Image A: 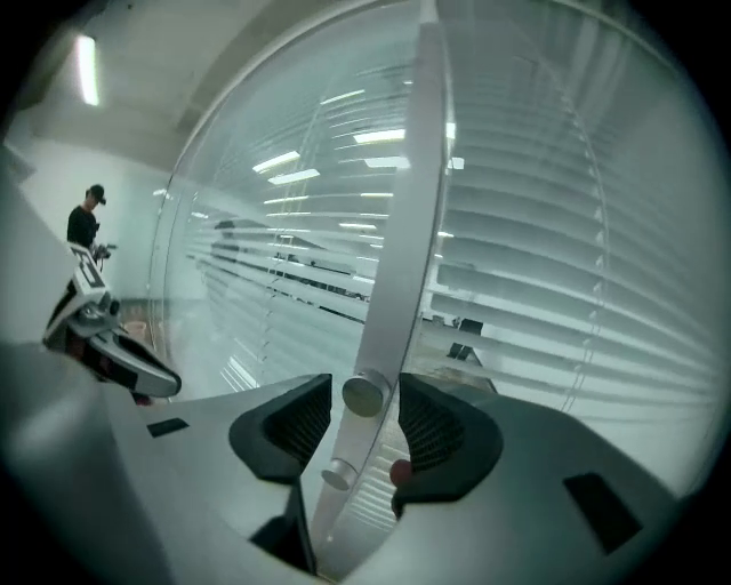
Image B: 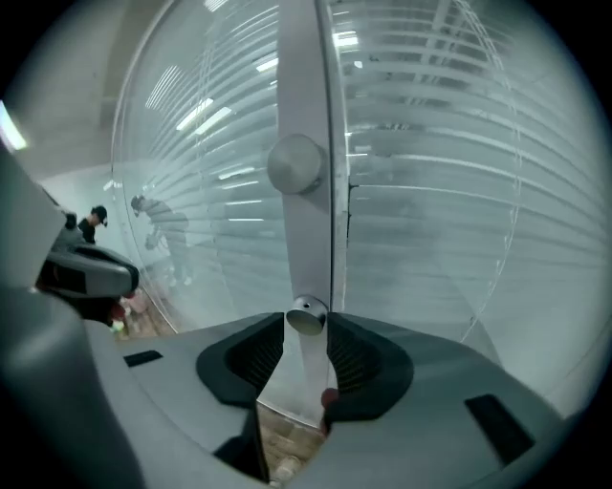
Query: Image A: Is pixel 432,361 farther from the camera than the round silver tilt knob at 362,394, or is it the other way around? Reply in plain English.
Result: It would be pixel 432,361.
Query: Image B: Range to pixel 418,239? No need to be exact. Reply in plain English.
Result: Looks like 9 cm.
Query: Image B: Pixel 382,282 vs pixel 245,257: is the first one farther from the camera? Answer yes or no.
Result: no
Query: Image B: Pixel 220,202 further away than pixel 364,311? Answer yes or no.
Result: yes
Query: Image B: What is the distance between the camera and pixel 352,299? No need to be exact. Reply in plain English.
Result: I'd estimate 13 cm.
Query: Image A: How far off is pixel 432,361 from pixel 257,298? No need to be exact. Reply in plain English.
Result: Best guess: 24 cm.
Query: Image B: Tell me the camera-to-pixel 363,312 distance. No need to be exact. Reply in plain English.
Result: 13 cm from the camera.
